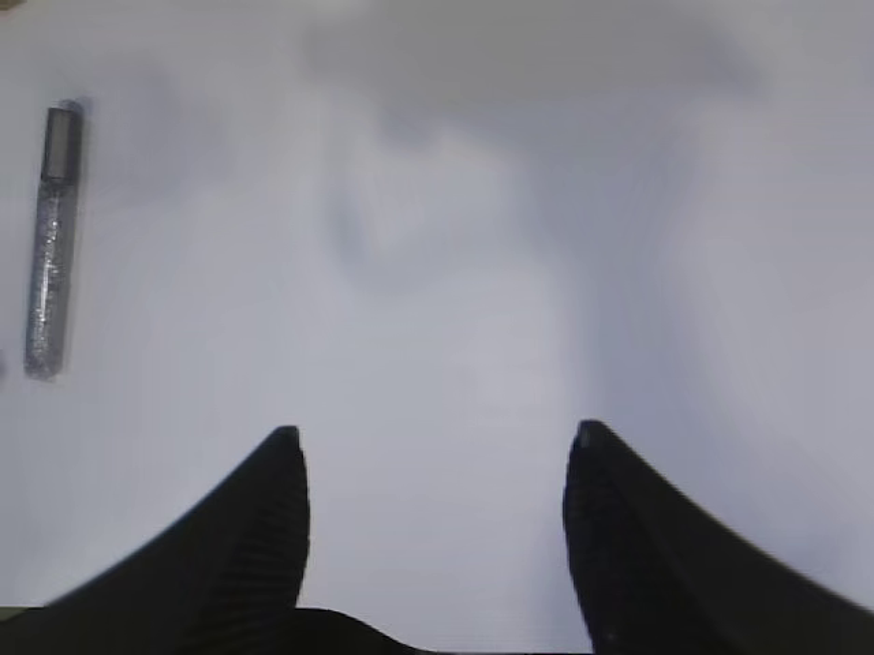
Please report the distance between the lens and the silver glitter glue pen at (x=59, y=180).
Roughly 305 mm

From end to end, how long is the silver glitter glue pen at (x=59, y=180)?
Roughly 133 mm

